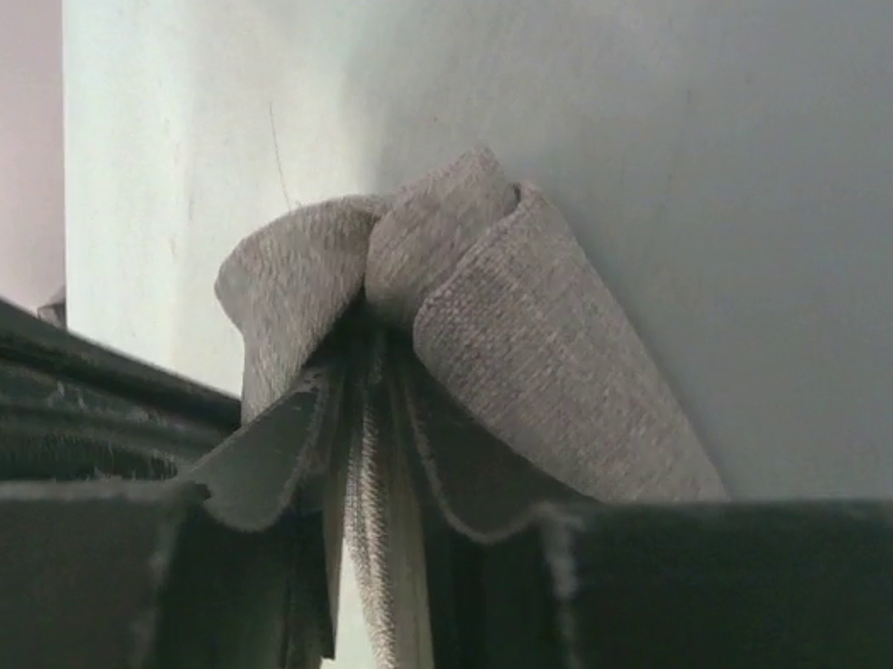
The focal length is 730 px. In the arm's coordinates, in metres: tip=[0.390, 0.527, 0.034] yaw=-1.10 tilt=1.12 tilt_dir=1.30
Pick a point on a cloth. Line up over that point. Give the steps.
Cloth: pixel (455, 250)
Going straight down, the gripper lands at: (416, 335)
Offset right in the picture: about 0.034 m
Offset up in the picture: about 0.027 m
Picture right, in the arm's axes = (cos(yaw), sin(yaw)) = (cos(-1.10), sin(-1.10)) = (0.454, -0.891)
Picture up, in the arm's axes = (-sin(yaw), cos(yaw)) = (0.891, 0.454)
Move = offset right * picture right + offset up * picture up = 0.034 * (0.454, -0.891) + 0.027 * (0.891, 0.454) = (0.039, -0.018) m
New position = tip + move = (0.390, 0.527) + (0.039, -0.018) = (0.429, 0.509) m
Distance to move = sqrt(0.039^2 + (-0.018)^2) = 0.043 m
Lined up to begin with (within 0.02 m)? 0.043 >= 0.02, so no
